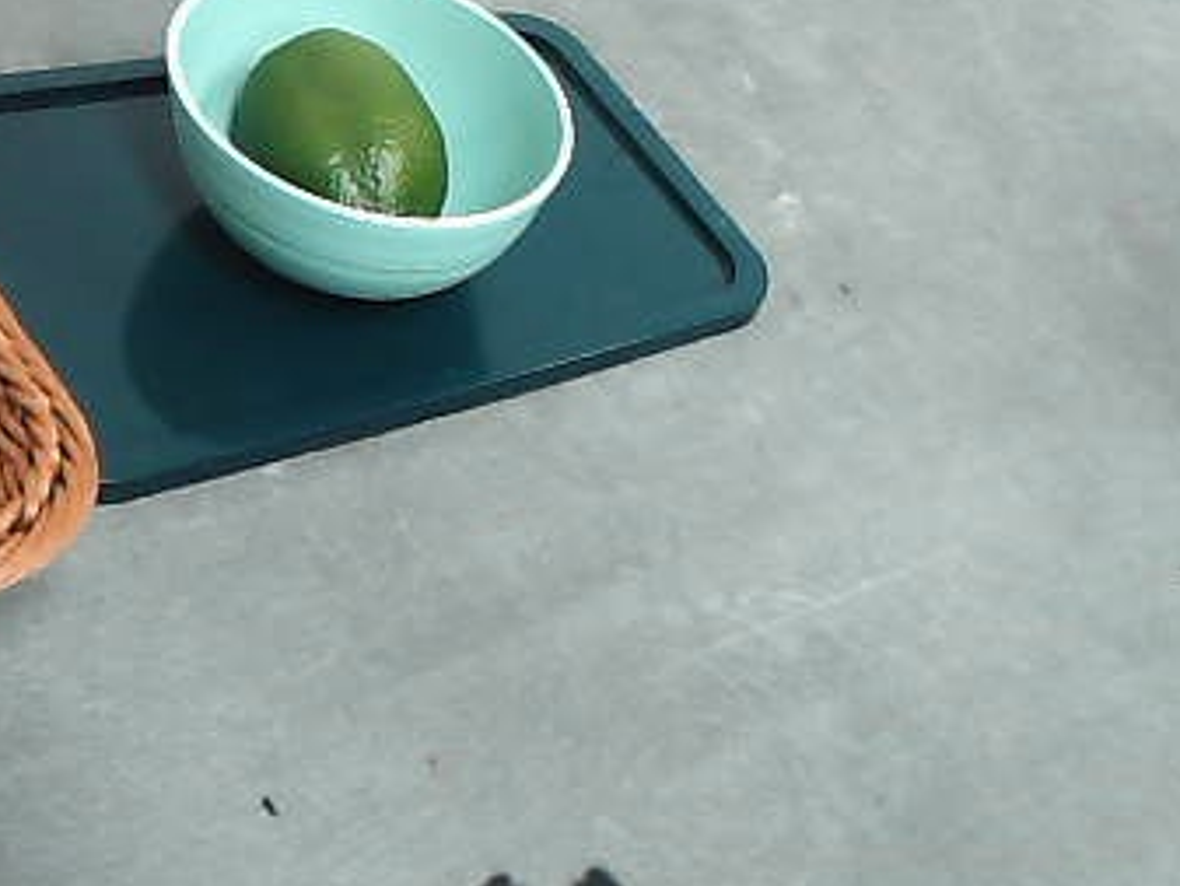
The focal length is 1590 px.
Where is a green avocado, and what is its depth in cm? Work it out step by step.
Pixel: (334, 117)
Endpoints: (247, 85), (446, 152)
Span in pixels = sqrt((446 - 247)^2 + (152 - 85)^2) = 210 px
Actual span: about 6.1 cm
Depth = focal length * actual span / span in pixels = 1590 * 6.1 / 210 = 46.2 cm
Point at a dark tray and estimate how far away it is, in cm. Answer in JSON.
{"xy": [211, 369], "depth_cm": 45.5}
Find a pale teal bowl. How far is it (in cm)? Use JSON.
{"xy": [498, 99], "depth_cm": 50.1}
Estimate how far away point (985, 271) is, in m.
0.604
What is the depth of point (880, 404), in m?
0.537
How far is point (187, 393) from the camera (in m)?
0.446
